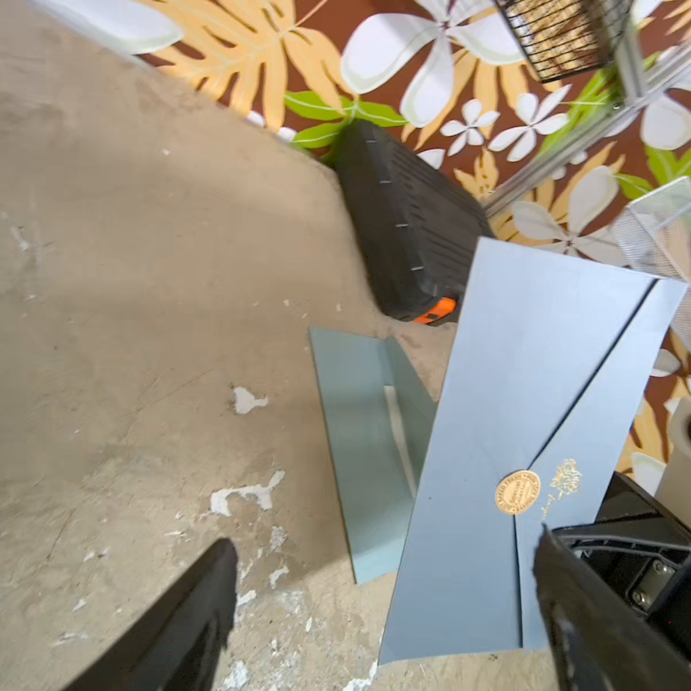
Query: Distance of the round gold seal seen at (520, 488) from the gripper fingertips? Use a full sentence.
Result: The Euclidean distance from the gripper fingertips to the round gold seal seen at (520, 488) is 122 mm.
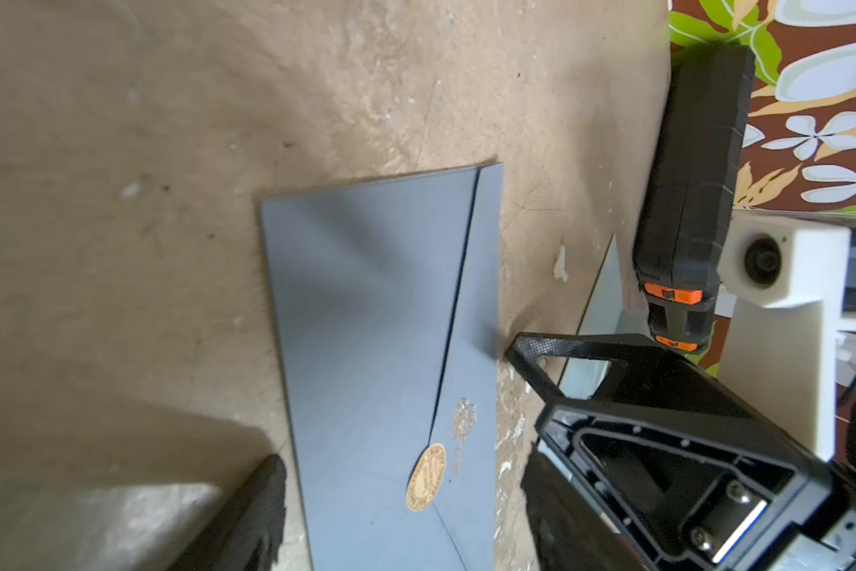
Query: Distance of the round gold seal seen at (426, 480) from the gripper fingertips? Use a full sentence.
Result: The Euclidean distance from the gripper fingertips to the round gold seal seen at (426, 480) is 67 mm.
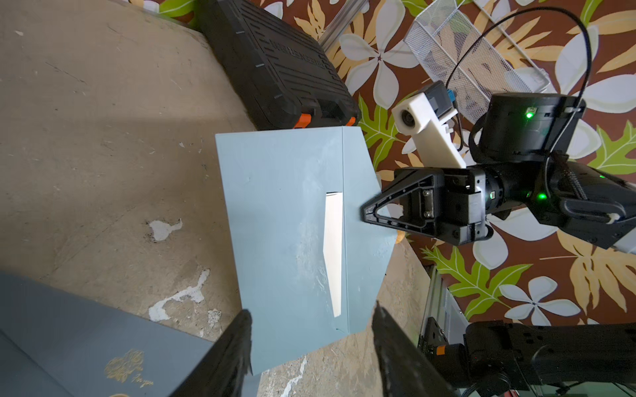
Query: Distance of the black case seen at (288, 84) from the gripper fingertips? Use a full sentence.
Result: The Euclidean distance from the gripper fingertips to the black case seen at (288, 84) is 385 mm.
